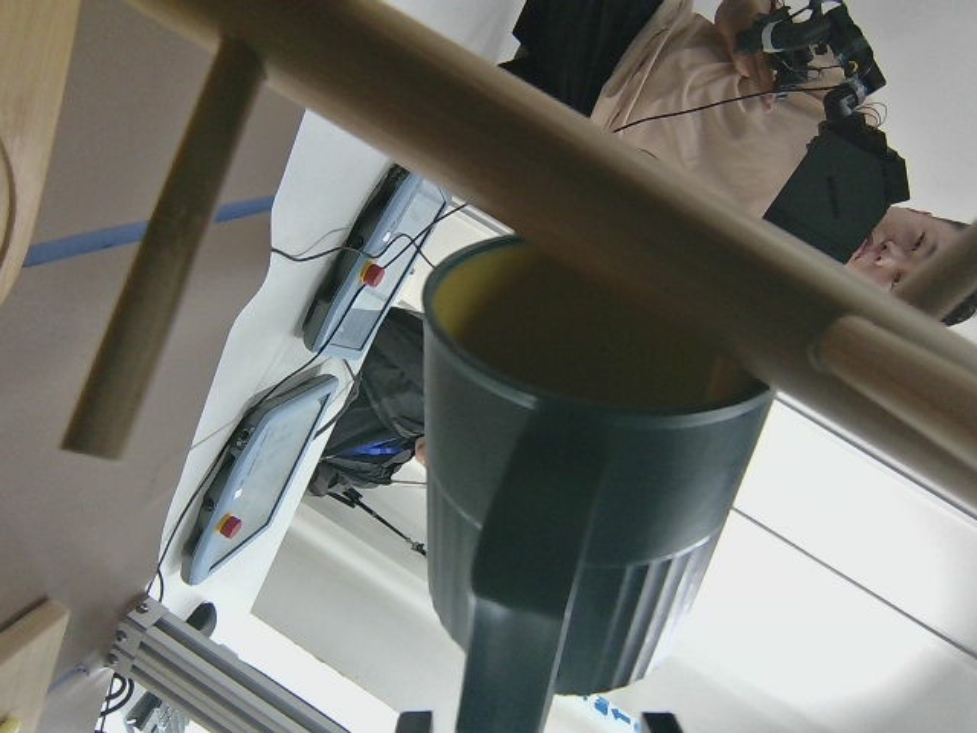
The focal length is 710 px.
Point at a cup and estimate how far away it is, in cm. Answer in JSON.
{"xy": [591, 431], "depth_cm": 13.2}
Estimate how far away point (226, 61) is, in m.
0.135
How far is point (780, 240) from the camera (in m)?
0.127
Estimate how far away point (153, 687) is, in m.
0.592
